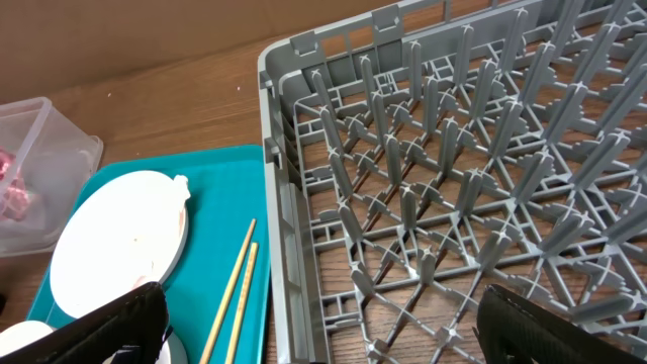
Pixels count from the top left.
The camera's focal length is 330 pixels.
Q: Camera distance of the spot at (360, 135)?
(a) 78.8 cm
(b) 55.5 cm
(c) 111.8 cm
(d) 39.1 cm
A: d
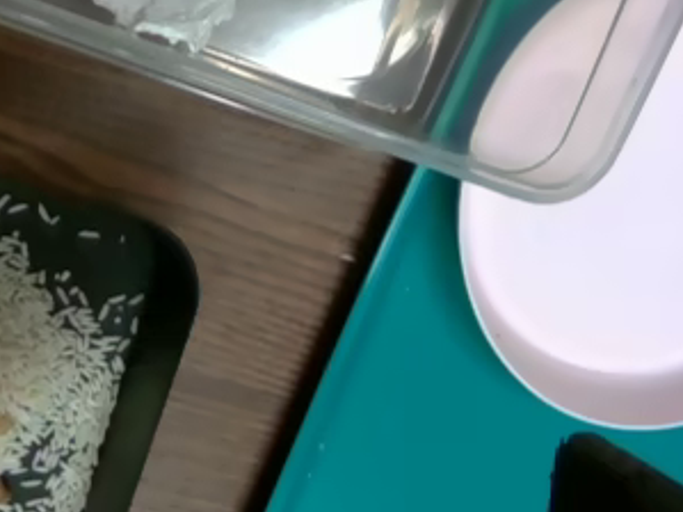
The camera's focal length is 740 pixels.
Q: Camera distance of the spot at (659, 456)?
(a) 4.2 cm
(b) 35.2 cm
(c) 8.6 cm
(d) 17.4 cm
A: b
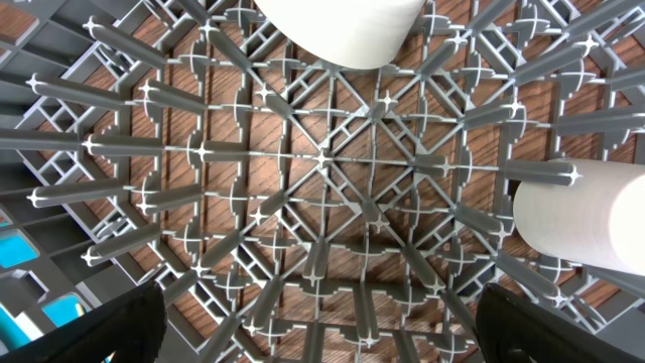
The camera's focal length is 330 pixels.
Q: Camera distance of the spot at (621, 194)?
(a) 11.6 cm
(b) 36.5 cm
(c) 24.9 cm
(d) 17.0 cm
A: d
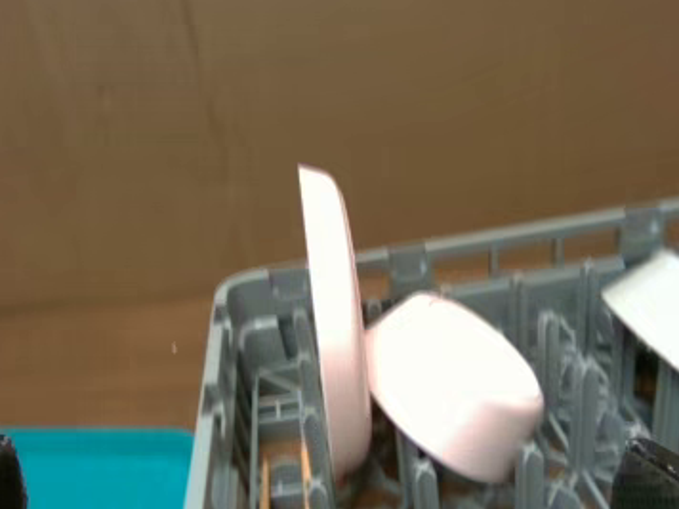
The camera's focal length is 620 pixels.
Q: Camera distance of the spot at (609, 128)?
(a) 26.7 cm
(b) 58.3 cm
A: b
